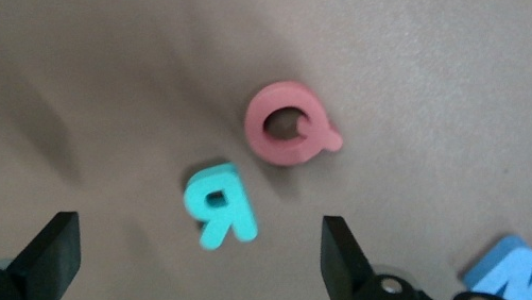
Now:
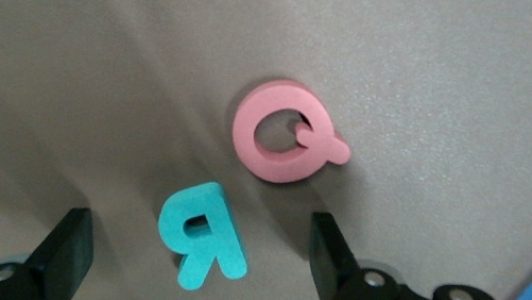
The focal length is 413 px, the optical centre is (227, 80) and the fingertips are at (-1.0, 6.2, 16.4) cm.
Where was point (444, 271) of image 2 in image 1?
[421, 238]
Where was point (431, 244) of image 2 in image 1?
[410, 215]
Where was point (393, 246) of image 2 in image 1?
[378, 217]
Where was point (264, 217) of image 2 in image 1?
[272, 190]
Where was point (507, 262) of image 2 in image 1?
[473, 230]
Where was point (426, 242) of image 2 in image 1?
[406, 213]
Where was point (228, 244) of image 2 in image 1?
[241, 213]
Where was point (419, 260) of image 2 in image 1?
[400, 228]
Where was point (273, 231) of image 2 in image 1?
[279, 201]
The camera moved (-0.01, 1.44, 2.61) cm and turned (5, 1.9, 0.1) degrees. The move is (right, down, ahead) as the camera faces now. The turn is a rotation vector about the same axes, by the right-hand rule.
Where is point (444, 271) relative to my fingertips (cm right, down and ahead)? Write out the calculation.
In image 1: (421, 238)
Lens distortion: small
Without the rotation = (421, 238) rotated by (-5, -1.9, -0.1) degrees = (412, 278)
Parallax in x = 412 − 444 = -32 px
Pixels from centre = 412 − 227 = 185 px
Depth = (focal length × move right − pixels from centre × move ahead) ÷ parallax = (413 × (-0.01) − 185 × 2.61) ÷ (-32) = (-4.13 − 482.85) ÷ (-32) = -486.98 ÷ (-32) = 15.2 cm
Right of the camera = (x − centre x) × depth ÷ focal length = (444 − 227) × 15.2 ÷ 413 = 8.0 cm
Down from the camera = (y − centre y) × depth ÷ focal length = (271 − 80) × 15.2 ÷ 413 = 7.0 cm
Offset = (right, down, depth) − fingertips = (8.0, 7.0, 15.2) − (-1.0, 6.2, 16.4) = (9.0, 0.8, -1.2) cm
Between the fingers? no
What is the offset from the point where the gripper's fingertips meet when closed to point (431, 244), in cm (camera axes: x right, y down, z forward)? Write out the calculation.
In image 1: (410, 215)
Lens distortion: small
Without the rotation = (410, 215) rotated by (-5, -1.9, -0.1) degrees = (400, 254)
Parallax in x = 400 − 431 = -31 px
Pixels from centre = 400 − 227 = 173 px
Depth = (focal length × move right − pixels from centre × move ahead) ÷ parallax = (413 × (-0.01) − 173 × 2.61) ÷ (-31) = (-4.13 − 451.53) ÷ (-31) = -455.66 ÷ (-31) = 14.7 cm
Right of the camera = (x − centre x) × depth ÷ focal length = (431 − 227) × 14.7 ÷ 413 = 7.3 cm
Down from the camera = (y − centre y) × depth ÷ focal length = (244 − 80) × 14.7 ÷ 413 = 5.8 cm
Offset = (right, down, depth) − fingertips = (7.3, 5.8, 14.7) − (-1.0, 6.2, 16.4) = (8.3, -0.4, -1.7) cm
Between the fingers? no
